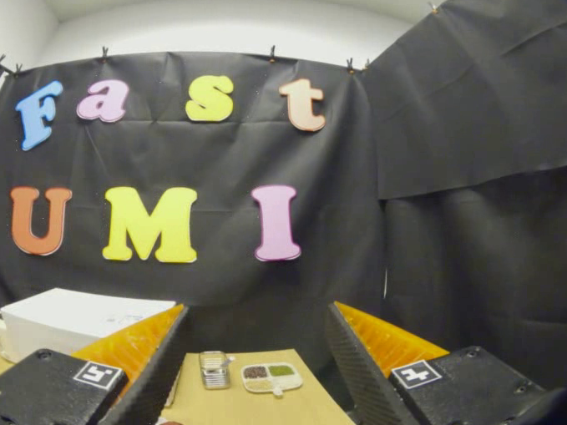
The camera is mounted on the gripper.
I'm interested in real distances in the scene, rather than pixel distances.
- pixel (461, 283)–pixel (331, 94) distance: 99.7cm
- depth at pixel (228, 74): 99.1cm
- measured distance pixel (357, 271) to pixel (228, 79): 104.2cm
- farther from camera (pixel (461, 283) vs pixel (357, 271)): pixel (357, 271)
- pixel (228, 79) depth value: 98.5cm
